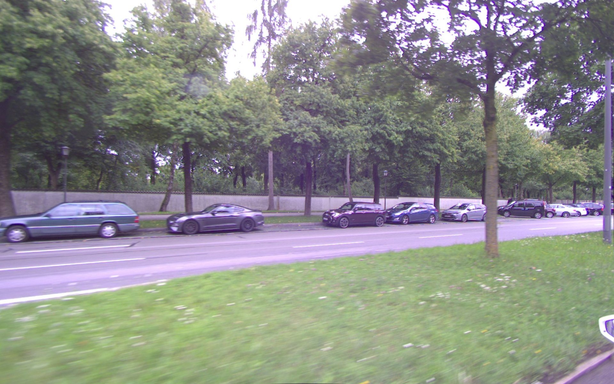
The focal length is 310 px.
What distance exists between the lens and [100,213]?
502 inches

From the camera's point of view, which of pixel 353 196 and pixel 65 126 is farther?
pixel 353 196

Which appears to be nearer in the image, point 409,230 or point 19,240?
point 19,240

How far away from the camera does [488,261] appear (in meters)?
5.82

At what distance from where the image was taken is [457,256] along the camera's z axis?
6268 mm

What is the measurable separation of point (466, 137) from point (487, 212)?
23.0 metres

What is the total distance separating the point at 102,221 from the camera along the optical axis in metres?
12.8

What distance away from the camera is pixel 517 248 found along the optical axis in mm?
7111

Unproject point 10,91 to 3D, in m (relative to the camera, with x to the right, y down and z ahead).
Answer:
(-13.32, -4.40, 14.02)

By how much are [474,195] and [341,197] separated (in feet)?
91.5

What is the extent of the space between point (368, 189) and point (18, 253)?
38077 millimetres

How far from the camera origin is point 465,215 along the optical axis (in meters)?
25.1

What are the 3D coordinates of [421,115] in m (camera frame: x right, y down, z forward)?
(2.27, -1.52, 6.36)

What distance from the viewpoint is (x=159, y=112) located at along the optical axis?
42.7ft

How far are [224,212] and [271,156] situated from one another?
723 inches

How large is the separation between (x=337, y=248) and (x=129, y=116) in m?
10.1

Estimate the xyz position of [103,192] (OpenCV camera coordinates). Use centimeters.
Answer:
(-1636, -12, 2504)

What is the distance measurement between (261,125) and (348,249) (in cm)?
805

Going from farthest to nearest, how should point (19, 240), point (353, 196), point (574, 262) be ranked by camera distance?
point (353, 196) → point (19, 240) → point (574, 262)

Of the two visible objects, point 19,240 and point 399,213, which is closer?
point 19,240

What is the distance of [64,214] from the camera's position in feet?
39.9

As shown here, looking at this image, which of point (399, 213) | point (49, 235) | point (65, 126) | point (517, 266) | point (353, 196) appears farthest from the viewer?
point (353, 196)

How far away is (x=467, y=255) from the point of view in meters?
6.19
